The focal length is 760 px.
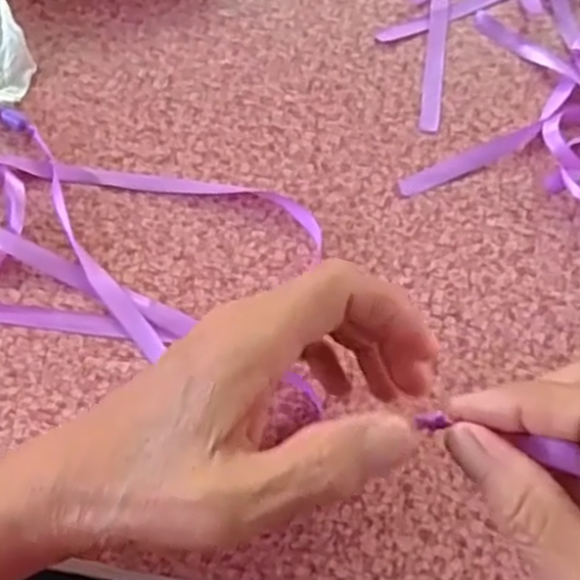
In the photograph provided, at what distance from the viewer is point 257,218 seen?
37.7 centimetres

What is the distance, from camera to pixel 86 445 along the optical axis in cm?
25.7

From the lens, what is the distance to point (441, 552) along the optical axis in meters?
0.332

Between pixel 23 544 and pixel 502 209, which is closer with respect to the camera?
pixel 23 544

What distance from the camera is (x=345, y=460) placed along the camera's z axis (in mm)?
242

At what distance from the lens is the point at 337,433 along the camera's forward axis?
0.804ft

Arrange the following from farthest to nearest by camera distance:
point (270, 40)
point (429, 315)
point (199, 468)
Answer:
point (270, 40)
point (429, 315)
point (199, 468)

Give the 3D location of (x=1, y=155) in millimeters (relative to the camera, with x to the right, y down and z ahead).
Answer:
(-149, -69, 377)

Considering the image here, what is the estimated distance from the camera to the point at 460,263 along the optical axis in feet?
1.236

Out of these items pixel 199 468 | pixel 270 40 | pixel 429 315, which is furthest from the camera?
pixel 270 40

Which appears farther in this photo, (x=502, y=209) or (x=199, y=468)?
(x=502, y=209)

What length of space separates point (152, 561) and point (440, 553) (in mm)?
117

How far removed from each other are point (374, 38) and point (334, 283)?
0.710 feet

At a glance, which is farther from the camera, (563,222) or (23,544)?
(563,222)

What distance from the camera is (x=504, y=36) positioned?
0.424 meters

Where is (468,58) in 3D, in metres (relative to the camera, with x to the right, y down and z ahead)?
(0.100, -0.130, 0.420)

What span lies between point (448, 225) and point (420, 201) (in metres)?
0.018

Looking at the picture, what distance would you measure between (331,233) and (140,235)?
0.094 m

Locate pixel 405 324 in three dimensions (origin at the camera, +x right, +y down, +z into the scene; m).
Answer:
(0.039, 0.011, 0.267)

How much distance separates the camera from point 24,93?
0.389 meters

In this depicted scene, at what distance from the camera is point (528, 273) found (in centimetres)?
37.7

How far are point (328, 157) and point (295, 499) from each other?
0.664 ft

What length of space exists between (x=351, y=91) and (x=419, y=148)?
4.8 cm
